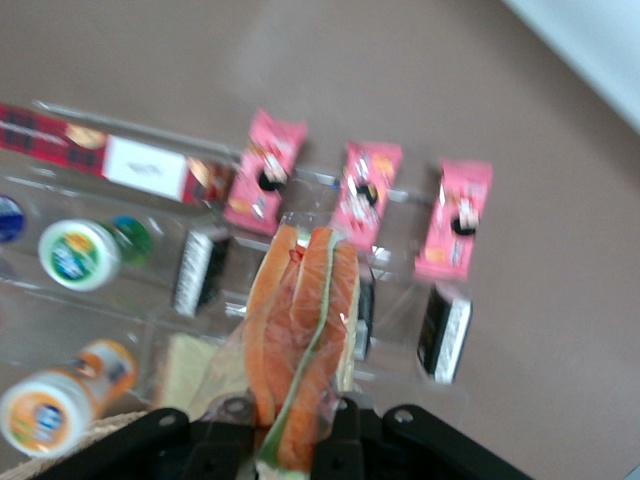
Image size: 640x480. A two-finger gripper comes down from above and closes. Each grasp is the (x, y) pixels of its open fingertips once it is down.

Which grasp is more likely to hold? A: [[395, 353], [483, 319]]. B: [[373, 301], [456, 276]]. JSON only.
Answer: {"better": "A", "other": "slips"}

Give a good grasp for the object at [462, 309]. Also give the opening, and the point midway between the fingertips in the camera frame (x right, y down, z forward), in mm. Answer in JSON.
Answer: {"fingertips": [[400, 345], [481, 318]], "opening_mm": 81, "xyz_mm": [111, 87, 366]}

